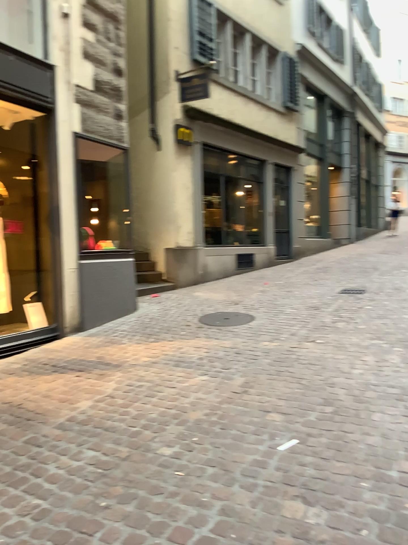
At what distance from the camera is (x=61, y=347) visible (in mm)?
4770

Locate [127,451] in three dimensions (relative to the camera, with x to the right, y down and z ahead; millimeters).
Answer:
(-431, 1050, 2564)

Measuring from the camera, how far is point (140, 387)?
352 centimetres

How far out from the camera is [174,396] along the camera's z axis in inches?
130

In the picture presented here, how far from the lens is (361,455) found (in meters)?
2.33

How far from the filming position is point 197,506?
204 centimetres

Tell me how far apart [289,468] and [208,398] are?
3.43 ft

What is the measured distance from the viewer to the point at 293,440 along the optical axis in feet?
8.34

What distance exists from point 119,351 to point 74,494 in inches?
91.6

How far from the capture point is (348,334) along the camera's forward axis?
178 inches

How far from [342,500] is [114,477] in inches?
44.2

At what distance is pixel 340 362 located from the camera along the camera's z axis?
147 inches

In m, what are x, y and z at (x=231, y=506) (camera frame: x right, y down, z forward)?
(0.13, 1.07, 2.02)

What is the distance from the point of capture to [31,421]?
304 cm

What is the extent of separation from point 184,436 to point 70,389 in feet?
4.19

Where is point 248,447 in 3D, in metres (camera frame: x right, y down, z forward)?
(0.25, 1.01, 2.51)
